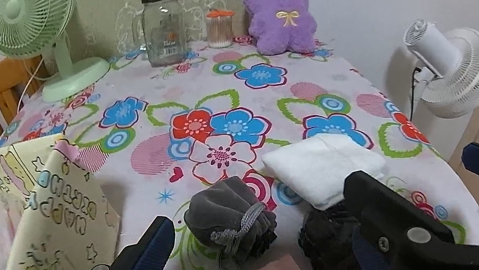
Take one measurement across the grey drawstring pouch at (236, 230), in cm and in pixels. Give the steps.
Actual size ≈ 5.7 cm
Opposite edges: (210, 186), (253, 258)
Size in pixels = √((253 - 210)² + (258 - 186)²) = 84 px
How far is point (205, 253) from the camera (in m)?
0.176
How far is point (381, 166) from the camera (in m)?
0.196
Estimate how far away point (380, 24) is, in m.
0.610
